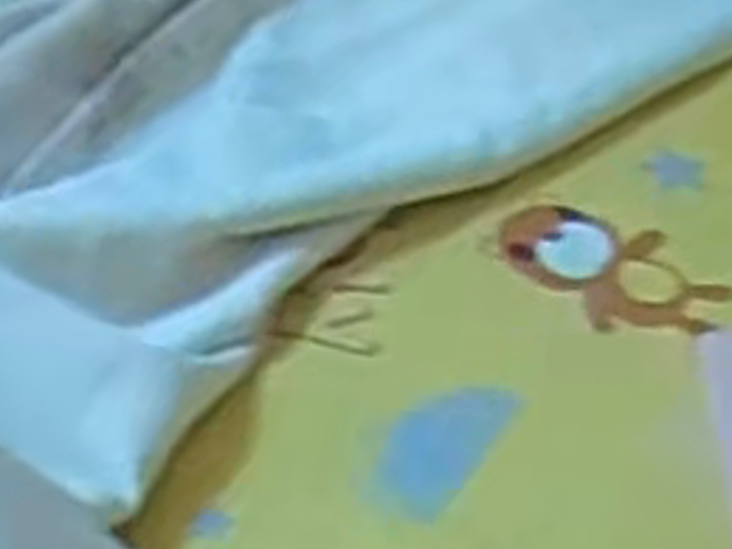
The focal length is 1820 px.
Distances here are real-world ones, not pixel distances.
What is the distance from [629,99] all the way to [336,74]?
195 mm

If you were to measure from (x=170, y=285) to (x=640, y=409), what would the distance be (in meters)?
0.270

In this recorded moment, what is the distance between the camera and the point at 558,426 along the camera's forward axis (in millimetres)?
987

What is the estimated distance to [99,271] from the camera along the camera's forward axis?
101.3 cm

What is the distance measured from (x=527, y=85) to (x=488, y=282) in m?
0.175

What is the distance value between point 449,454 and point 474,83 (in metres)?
0.322

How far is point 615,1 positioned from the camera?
1.240 meters

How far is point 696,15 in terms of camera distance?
1251 mm

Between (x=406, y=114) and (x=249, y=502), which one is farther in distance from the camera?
(x=406, y=114)

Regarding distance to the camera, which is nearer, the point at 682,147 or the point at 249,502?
the point at 249,502

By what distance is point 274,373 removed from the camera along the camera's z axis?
1.018 meters

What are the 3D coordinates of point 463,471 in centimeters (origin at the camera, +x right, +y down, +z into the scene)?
(5.1, 10.5, 95.9)

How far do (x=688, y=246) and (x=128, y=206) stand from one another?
13.24 inches

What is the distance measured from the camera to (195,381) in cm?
99.7

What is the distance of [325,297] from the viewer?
1.068 metres

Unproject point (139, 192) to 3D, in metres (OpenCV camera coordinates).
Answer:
(-0.131, -0.047, 1.066)

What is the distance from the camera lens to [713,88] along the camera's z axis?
3.968 feet

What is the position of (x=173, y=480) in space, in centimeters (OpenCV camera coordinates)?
(-10.0, 10.7, 94.7)

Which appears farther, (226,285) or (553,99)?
(553,99)

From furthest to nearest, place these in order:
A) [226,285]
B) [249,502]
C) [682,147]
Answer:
[682,147] > [226,285] > [249,502]

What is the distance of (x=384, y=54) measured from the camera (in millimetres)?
1232

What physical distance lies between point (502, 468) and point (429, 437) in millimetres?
45

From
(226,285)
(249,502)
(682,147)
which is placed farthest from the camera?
(682,147)
